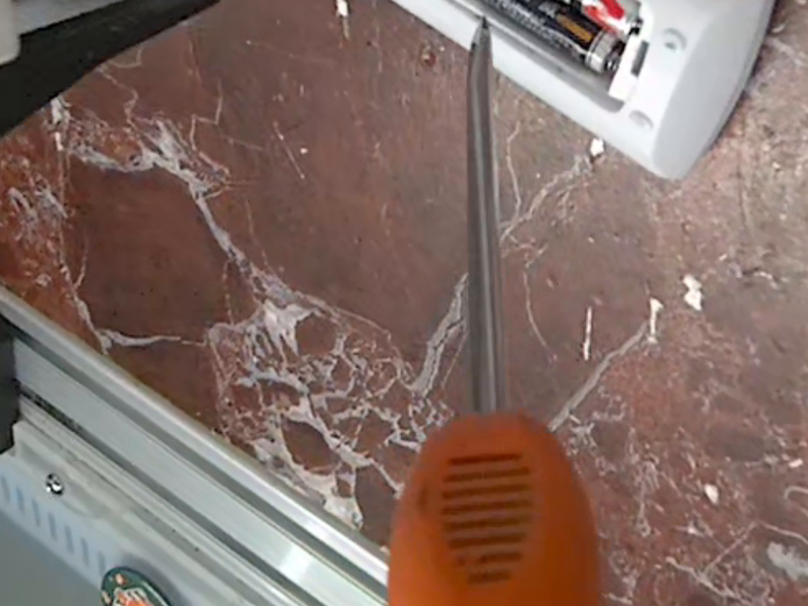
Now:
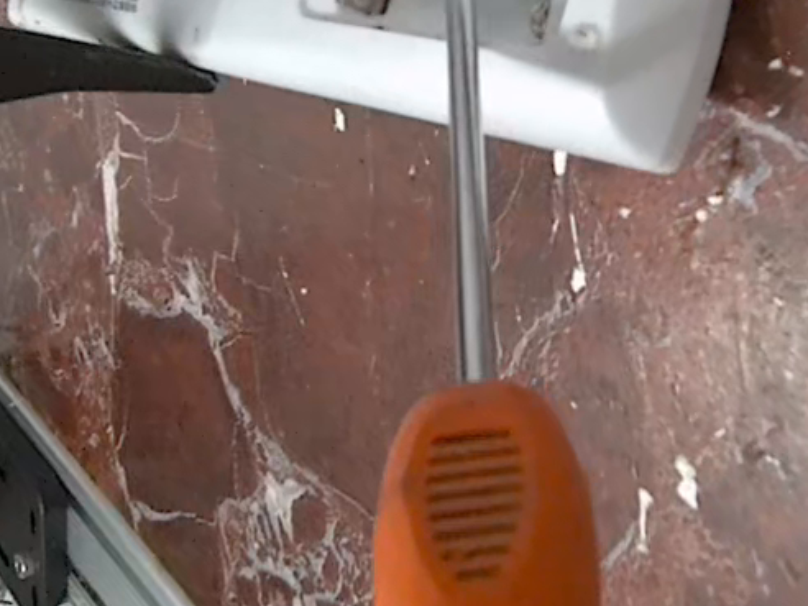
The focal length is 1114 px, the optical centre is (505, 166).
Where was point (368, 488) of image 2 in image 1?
[382, 308]
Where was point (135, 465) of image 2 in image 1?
[100, 299]
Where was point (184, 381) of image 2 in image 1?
[159, 226]
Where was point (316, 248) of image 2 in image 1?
[318, 115]
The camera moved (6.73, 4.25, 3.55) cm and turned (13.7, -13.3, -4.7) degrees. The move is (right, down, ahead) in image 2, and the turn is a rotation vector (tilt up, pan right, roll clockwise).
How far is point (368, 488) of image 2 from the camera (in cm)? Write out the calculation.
Same point in image 1: (382, 308)
Lens distortion: small, but non-square pixels can throw off triangulation
Depth by eye ≈ 28.2 cm
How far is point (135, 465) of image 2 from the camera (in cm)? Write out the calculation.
Same point in image 1: (100, 299)
Lens distortion: small, but non-square pixels can throw off triangulation
Depth by eye ≈ 38.9 cm
